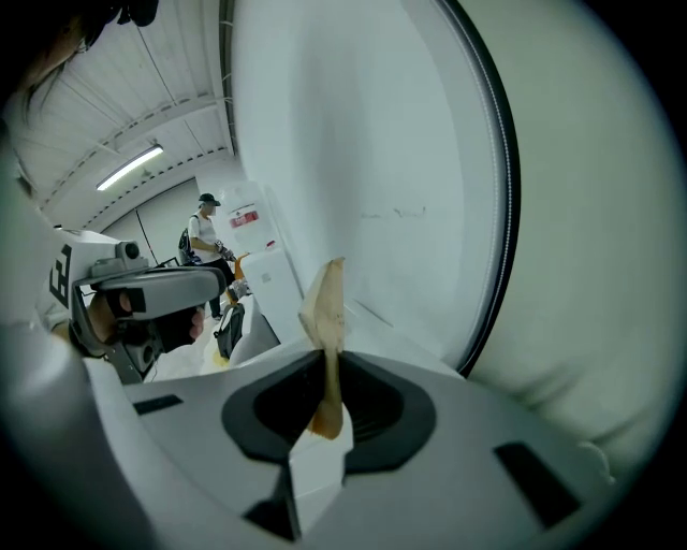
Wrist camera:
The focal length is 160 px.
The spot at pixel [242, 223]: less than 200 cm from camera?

yes

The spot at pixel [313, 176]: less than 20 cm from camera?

no

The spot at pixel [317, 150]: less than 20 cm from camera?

no

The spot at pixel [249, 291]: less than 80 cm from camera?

no

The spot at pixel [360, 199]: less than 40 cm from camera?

yes

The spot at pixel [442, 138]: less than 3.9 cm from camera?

no

